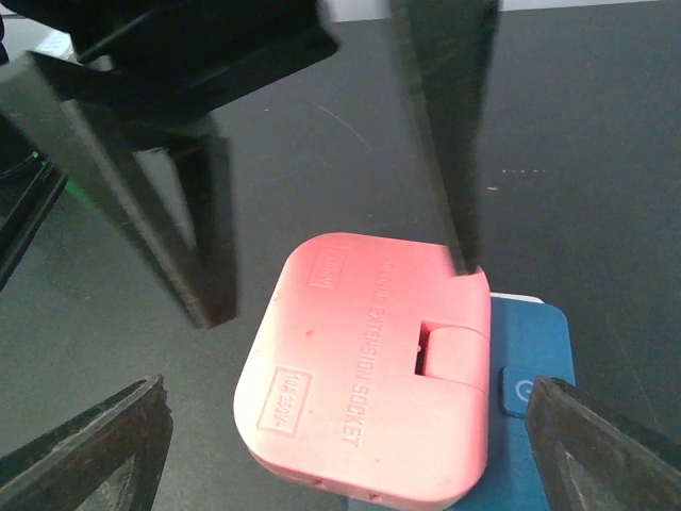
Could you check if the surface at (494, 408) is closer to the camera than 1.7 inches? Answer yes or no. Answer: no
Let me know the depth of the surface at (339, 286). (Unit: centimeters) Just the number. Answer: 11.1
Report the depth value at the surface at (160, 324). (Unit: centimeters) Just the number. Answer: 23.0
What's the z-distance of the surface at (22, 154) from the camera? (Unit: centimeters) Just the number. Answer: 30.0
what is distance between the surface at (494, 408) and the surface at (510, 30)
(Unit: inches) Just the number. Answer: 17.2
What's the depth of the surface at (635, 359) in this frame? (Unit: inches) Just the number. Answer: 7.8
